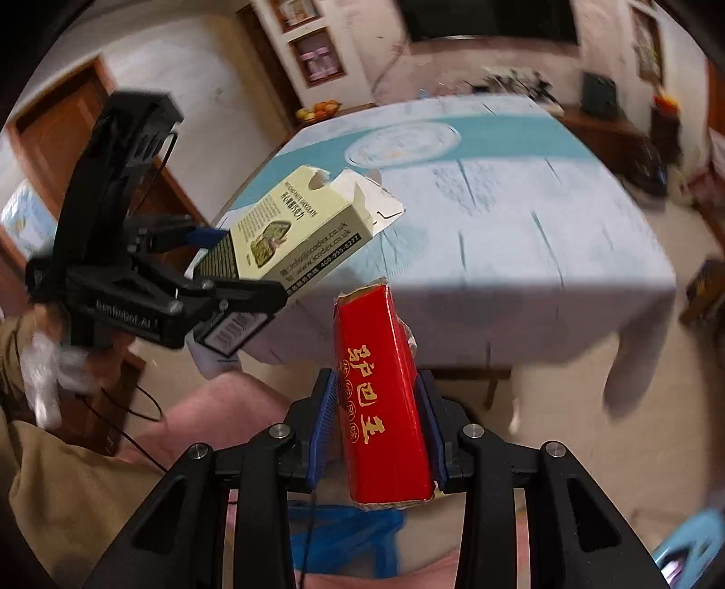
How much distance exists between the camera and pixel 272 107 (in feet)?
7.539

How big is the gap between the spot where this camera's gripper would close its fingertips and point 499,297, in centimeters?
16.5

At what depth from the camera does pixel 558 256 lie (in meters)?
0.186

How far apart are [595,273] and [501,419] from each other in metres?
0.693

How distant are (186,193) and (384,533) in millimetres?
2459

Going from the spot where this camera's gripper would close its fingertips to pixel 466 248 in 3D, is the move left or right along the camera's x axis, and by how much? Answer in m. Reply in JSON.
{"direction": "right", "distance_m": 0.076}

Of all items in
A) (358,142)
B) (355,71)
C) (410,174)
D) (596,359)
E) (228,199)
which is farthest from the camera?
(228,199)

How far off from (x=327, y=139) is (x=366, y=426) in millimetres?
564

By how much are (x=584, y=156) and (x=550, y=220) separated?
0.183 m

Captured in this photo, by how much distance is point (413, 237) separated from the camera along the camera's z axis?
0.803ft

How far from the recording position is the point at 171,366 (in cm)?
135.0

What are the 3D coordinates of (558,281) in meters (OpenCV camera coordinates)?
(0.161, -0.025, 0.204)

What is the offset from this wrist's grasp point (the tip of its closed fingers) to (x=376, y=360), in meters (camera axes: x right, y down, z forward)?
(0.000, -0.018, -0.027)

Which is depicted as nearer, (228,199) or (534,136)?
(534,136)

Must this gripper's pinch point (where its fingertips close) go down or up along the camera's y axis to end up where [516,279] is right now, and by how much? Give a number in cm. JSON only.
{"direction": "up", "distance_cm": 6.3}

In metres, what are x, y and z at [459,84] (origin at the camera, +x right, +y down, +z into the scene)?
(0.527, -1.384, 1.237)

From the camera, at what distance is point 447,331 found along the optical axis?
12.07 inches

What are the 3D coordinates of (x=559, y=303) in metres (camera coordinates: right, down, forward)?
(0.178, -0.006, 0.225)

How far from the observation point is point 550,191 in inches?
8.97

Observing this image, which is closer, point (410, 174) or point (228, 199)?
point (410, 174)

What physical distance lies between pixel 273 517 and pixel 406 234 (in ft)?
0.786

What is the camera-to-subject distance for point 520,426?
70.4 centimetres

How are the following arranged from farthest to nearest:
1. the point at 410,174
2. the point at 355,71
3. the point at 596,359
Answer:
the point at 355,71 > the point at 596,359 > the point at 410,174

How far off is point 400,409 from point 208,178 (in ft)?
8.508

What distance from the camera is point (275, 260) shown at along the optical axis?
160 millimetres

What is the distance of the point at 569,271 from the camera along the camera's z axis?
194mm

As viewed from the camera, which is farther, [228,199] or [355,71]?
[228,199]
